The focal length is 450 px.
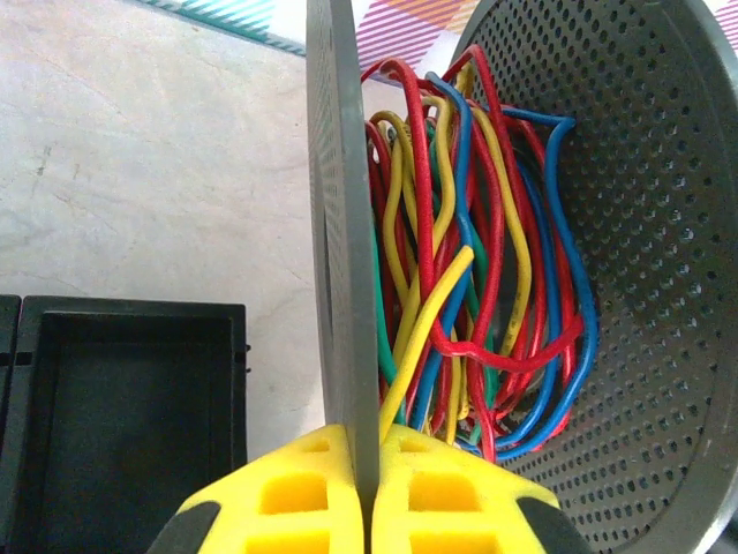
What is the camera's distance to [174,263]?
36.1 centimetres

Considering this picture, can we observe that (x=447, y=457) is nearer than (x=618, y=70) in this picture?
Yes

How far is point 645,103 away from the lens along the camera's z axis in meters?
0.114

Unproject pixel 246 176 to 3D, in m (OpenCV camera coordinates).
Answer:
(-0.107, -0.094, 0.416)

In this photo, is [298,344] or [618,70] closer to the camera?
[618,70]

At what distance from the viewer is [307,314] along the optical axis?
1.306 feet

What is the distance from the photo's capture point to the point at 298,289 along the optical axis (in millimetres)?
402

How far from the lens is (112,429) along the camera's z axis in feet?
0.995

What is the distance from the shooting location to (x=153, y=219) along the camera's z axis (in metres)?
0.365

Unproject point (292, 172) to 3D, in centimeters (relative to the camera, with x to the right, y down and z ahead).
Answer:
(-6.8, -10.3, 44.0)

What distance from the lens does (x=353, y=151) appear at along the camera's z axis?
63 mm

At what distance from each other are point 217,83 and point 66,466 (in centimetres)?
34.6

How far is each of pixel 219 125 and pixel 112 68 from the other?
0.323 feet

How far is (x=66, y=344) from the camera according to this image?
0.988 feet

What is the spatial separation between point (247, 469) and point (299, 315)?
0.325 metres

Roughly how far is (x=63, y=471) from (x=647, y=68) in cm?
35.8

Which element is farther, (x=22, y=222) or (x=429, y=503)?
(x=22, y=222)
